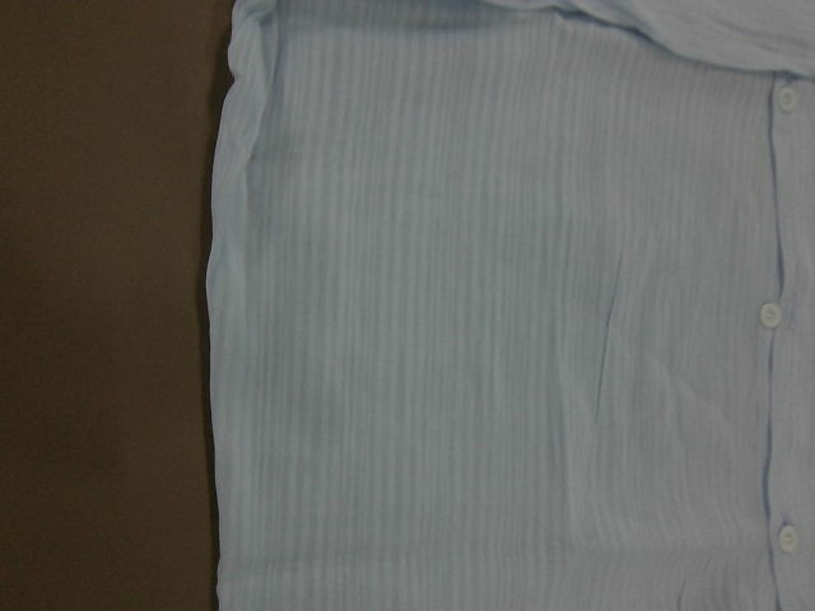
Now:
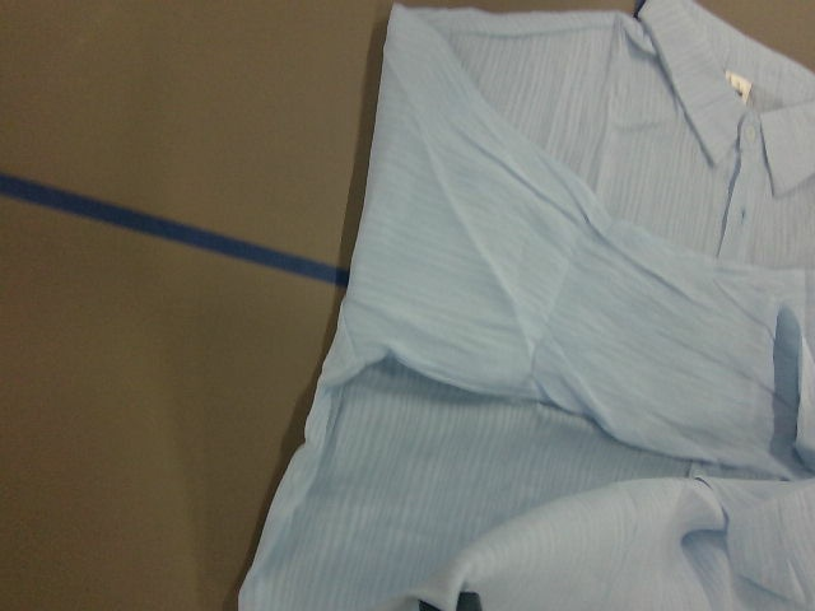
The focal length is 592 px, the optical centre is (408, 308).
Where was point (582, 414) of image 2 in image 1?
[621, 24]
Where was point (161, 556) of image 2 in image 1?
[79, 268]
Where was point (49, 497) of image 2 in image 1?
out of view
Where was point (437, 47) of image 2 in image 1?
out of view
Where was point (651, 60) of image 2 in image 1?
out of view
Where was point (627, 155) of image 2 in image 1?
out of view
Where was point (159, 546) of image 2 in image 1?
[73, 255]
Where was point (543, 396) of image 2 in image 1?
[562, 4]
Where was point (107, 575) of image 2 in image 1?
[12, 301]
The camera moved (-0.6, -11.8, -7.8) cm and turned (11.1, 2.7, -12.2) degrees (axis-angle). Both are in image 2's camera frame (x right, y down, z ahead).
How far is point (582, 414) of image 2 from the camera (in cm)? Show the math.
Match in image 1: (621, 24)
Lens distortion: small
Corrected for the turn = (621, 24) rotated by (-11.1, -2.7, 12.2) degrees = (617, 200)
Disparity in y = 200 - 414 = -214 px
Pixels from centre = 200 - 308 = -108 px
Depth = (focal length * move down - pixels from centre * move ahead) / disparity = (592 * (-11.8) - (-108) * (-7.8)) / (-214) = (-6985.6 - 842.4) / (-214) = -7828 / (-214) = 36.6 cm
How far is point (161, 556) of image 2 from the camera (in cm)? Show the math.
Match in image 1: (79, 268)
Lens distortion: small
Corrected for the turn = (79, 268) rotated by (-11.1, -2.7, 12.2) degrees = (48, 309)
Disparity in y = 309 - 556 = -247 px
Pixels from centre = 309 - 308 = 1 px
Depth = (focal length * move down - pixels from centre * move ahead) / disparity = (592 * (-11.8) - 1 * (-7.8)) / (-247) = (-6985.6 - (-7.8)) / (-247) = -6977.8 / (-247) = 28.3 cm
